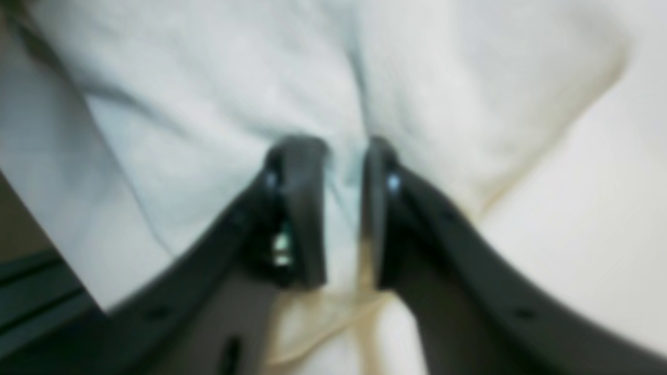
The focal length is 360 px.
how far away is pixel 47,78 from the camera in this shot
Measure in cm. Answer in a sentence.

The distance between the lens and pixel 47,78 is 17 centimetres.

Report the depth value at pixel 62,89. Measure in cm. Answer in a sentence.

From the lens, pixel 62,89 is about 17 centimetres away.

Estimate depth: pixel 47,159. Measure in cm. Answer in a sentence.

Seen from the camera, pixel 47,159 lies at a depth of 18 centimetres.

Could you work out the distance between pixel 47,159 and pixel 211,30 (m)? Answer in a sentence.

From pixel 47,159 to pixel 211,30 it is 0.11 metres.

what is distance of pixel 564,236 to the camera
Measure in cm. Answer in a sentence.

Relative to the camera, pixel 564,236 sits at a depth of 15 centimetres.

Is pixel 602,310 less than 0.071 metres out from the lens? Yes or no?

No

